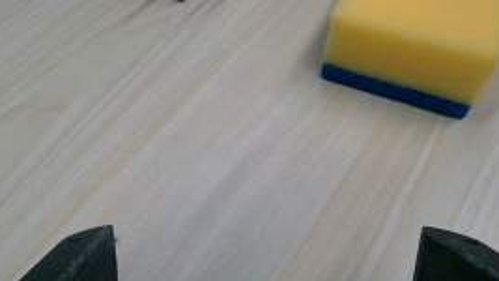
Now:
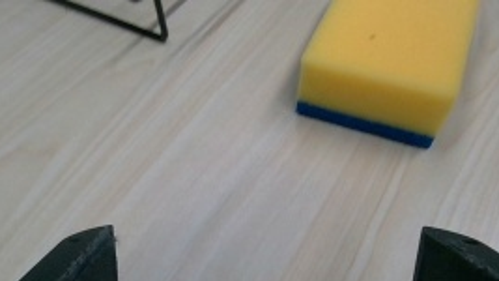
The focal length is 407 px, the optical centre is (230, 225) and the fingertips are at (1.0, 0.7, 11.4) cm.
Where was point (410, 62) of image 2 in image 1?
[450, 21]
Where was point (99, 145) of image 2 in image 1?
[110, 102]
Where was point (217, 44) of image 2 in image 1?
[239, 3]
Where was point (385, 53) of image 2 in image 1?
[424, 8]
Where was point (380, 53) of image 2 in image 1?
[419, 8]
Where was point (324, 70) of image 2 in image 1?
[355, 27]
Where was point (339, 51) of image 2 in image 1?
[373, 6]
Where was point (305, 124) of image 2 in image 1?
[330, 89]
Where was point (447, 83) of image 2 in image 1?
[491, 43]
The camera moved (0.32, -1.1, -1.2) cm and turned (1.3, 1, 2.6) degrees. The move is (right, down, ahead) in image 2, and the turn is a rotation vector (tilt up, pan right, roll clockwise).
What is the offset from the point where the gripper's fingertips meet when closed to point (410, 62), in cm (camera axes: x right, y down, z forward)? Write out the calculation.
In image 1: (450, 21)
Lens distortion: small
With the camera's turn undone = (450, 21) rotated by (-1.3, -1, -2.6) degrees = (429, 25)
Disparity in y = 25 − 62 = -37 px
Pixels from centre = 25 − 225 = -200 px
Depth = (focal length × move down − pixels from centre × move ahead) ÷ disparity = (407 × (-1.1) − (-200) × (-1.2)) ÷ (-37) = (-447.7 − 240) ÷ (-37) = -687.7 ÷ (-37) = 18.6 cm
Right of the camera = (x − centre x) × depth ÷ focal length = (410 − 230) × 18.6 ÷ 407 = 8.2 cm
Down from the camera = (y − centre y) × depth ÷ focal length = (62 − 225) × 18.6 ÷ 407 = -7.4 cm
Offset = (right, down, depth) − fingertips = (8.2, -7.4, 18.6) − (1.0, 0.7, 11.4) = (7.2, -8.1, 7.2) cm
Between the fingers? no
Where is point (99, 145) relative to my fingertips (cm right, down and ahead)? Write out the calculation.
In image 1: (110, 102)
Lens distortion: small
With the camera's turn undone = (110, 102) rotated by (-1.3, -1, -2.6) degrees = (98, 117)
Disparity in y = 117 − 145 = -28 px
Pixels from centre = 117 − 225 = -108 px
Depth = (focal length × move down − pixels from centre × move ahead) ÷ disparity = (407 × (-1.1) − (-108) × (-1.2)) ÷ (-28) = (-447.7 − 129.6) ÷ (-28) = -577.3 ÷ (-28) = 20.6 cm
Right of the camera = (x − centre x) × depth ÷ focal length = (99 − 230) × 20.6 ÷ 407 = -6.6 cm
Down from the camera = (y − centre y) × depth ÷ focal length = (145 − 225) × 20.6 ÷ 407 = -4.0 cm
Offset = (right, down, depth) − fingertips = (-6.6, -4.0, 20.6) − (1.0, 0.7, 11.4) = (-7.6, -4.7, 9.2) cm
Between the fingers? no
